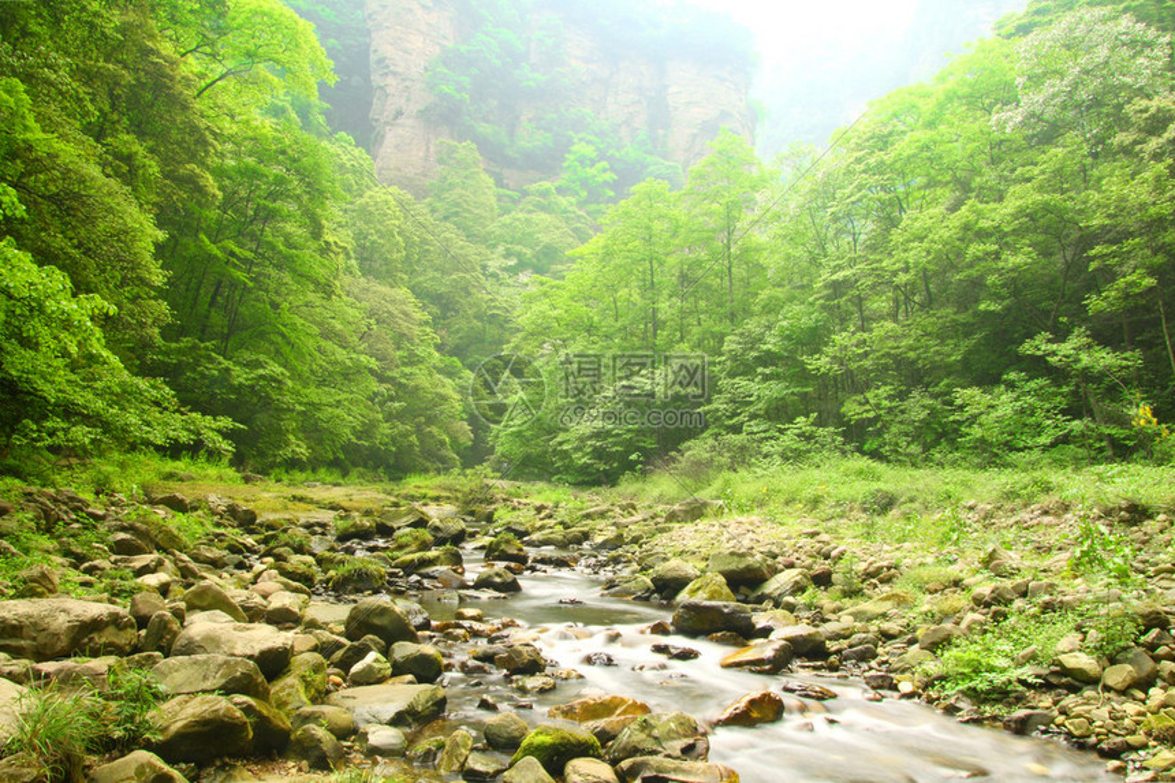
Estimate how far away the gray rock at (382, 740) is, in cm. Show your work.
Endpoints: (358, 738), (407, 742)
True size ≈ 34.2 cm
Size in pixels = √((407 − 358)² + (742 − 738)²) = 49 px
Focal length ≈ 560 px
Distance = focal length × true size ÷ size in pixels = 560 × 34.2 ÷ 49 = 390.9 cm
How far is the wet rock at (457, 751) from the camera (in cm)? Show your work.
Endpoints: (466, 729), (444, 773)
True size ≈ 33.8 cm
Size in pixels = √((466 − 444)² + (773 − 729)²) = 49 px
Distance = focal length × true size ÷ size in pixels = 560 × 33.8 ÷ 49 = 386.3 cm
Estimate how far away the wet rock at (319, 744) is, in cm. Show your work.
Endpoints: (286, 751), (344, 751)
True size ≈ 35.9 cm
Size in pixels = 344 − 286 = 58 px
Distance = focal length × true size ÷ size in pixels = 560 × 35.9 ÷ 58 = 346.6 cm
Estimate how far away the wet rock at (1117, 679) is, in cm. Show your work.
Endpoints: (1101, 678), (1138, 678)
True size ≈ 26.8 cm
Size in pixels = 1138 − 1101 = 37 px
Distance = focal length × true size ÷ size in pixels = 560 × 26.8 ÷ 37 = 405.6 cm
